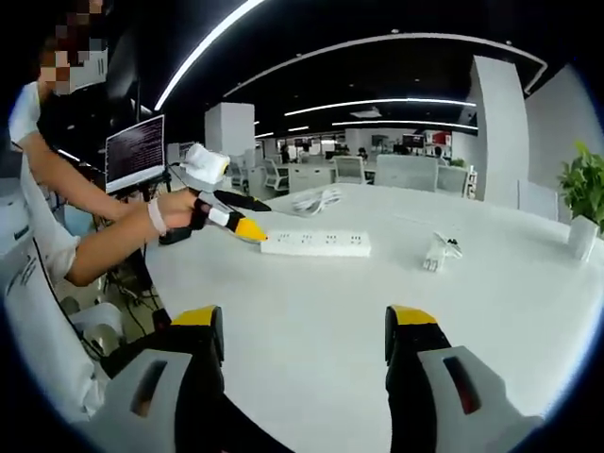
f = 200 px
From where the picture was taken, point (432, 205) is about 67.4 centimetres away.
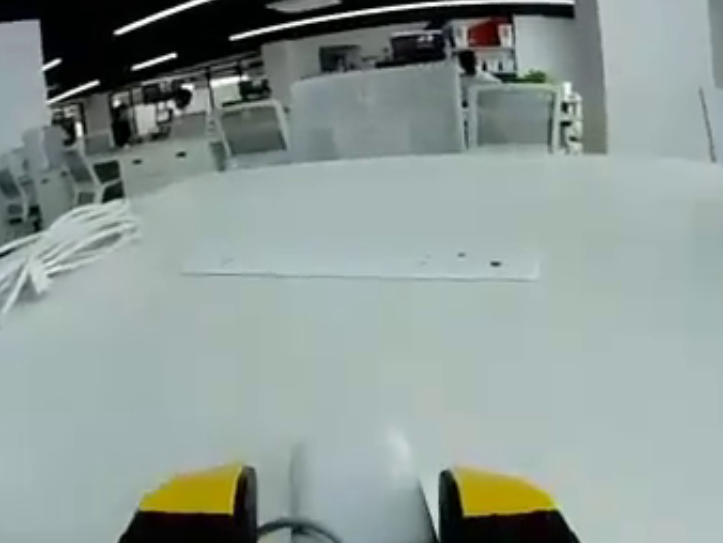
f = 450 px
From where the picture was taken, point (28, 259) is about 35.2 centimetres away.
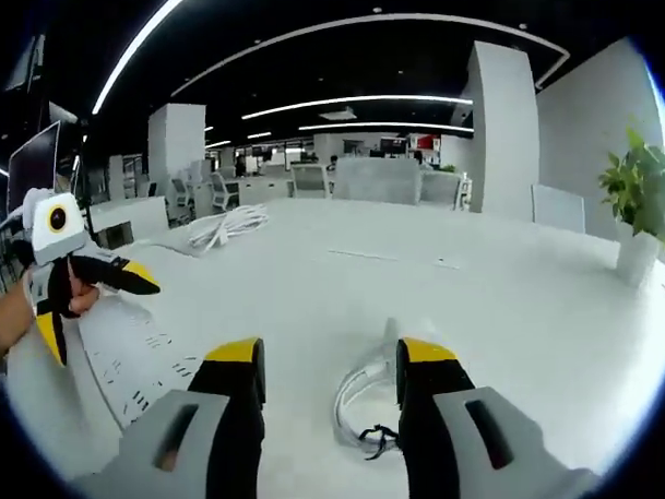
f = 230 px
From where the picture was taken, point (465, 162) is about 456.9 centimetres away.
